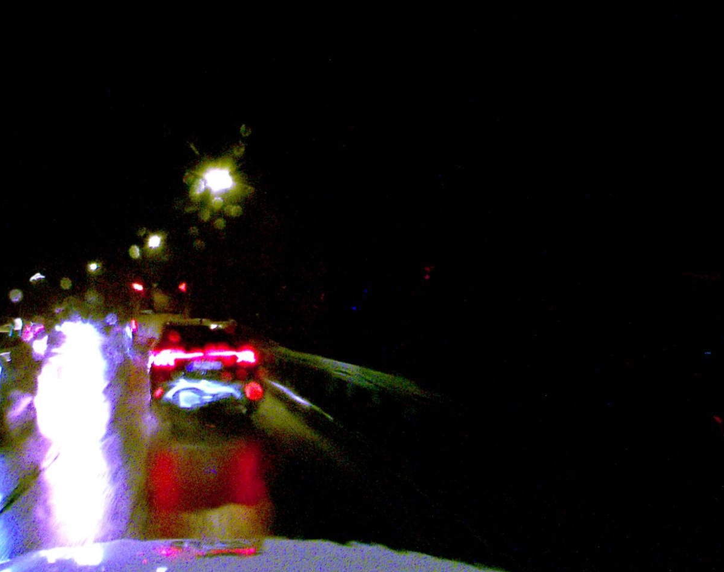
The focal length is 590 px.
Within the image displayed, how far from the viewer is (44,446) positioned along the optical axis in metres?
6.36

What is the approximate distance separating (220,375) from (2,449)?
9.92ft

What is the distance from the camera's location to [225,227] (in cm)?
3818

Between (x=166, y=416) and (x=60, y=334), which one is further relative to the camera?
(x=60, y=334)

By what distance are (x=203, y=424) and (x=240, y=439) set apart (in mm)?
603

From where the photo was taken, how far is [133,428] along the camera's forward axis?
7.49 metres

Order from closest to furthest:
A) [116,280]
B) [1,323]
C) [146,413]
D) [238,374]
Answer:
[146,413] < [238,374] < [1,323] < [116,280]

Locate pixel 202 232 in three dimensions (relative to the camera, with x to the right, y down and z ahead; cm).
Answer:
(-1149, -393, 4183)

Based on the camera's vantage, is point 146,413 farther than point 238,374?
No

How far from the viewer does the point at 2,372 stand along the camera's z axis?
26.4 feet

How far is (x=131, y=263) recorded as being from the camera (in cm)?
5583

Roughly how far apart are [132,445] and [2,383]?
2811 mm

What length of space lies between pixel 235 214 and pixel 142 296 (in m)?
15.5

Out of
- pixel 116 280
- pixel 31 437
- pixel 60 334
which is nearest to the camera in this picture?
pixel 31 437

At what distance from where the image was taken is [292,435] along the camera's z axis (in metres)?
7.24

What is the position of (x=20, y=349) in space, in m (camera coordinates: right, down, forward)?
(-5.30, 0.97, 8.28)

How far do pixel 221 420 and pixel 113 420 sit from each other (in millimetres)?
1610

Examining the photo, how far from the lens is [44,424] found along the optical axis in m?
7.86

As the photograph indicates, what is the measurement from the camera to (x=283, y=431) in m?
7.83

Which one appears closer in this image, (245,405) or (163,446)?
(163,446)

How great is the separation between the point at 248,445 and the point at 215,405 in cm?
108

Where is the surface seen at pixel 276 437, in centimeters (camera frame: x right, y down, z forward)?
(-109, 194, 757)

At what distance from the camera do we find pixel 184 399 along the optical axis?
25.7 feet
